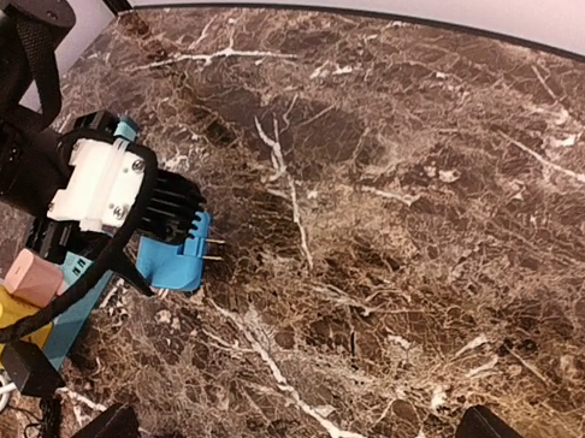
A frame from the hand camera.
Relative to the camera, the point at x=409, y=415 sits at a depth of 24 centimeters.
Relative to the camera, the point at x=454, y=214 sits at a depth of 29 centimeters.
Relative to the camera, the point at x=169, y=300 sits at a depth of 34 centimeters.
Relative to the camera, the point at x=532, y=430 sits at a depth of 20 centimeters.
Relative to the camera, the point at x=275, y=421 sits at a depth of 26 centimeters.
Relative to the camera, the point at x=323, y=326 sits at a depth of 28 centimeters.
